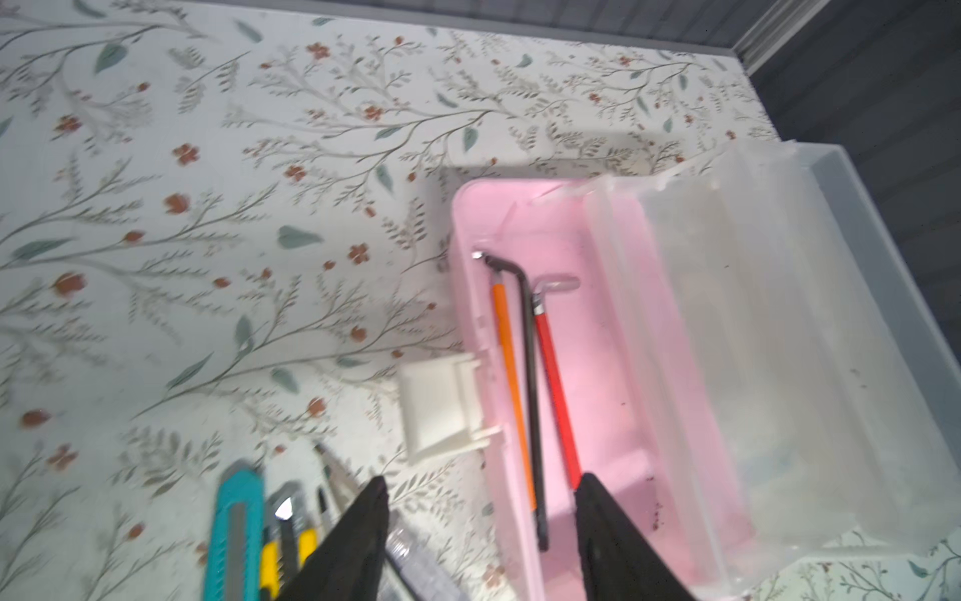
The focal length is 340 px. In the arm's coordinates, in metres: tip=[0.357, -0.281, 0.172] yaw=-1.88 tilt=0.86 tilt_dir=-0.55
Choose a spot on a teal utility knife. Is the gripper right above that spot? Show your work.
Teal utility knife: at (231, 583)
Spot straight below the gripper: (431, 471)
Error right in the image ≈ -0.098 m
Error up in the image ≈ -0.054 m
Image right, in the arm's axes = (cos(yaw), sin(yaw)) = (cos(-1.88), sin(-1.88)) = (-0.304, -0.953)
Image up, in the arm's axes = (-sin(yaw), cos(yaw)) = (0.953, -0.304)
Move = error right × image right + error up × image up = -0.098 × (-0.304, -0.953) + (-0.054) × (0.953, -0.304) = (-0.022, 0.110) m
Target = tip + move = (0.357, -0.281) + (-0.022, 0.110) = (0.335, -0.171) m
Length of the move = √((-0.022)² + 0.110²) = 0.112 m
Lined up (within 0.02 m)? 0.112 ≥ 0.02, so no
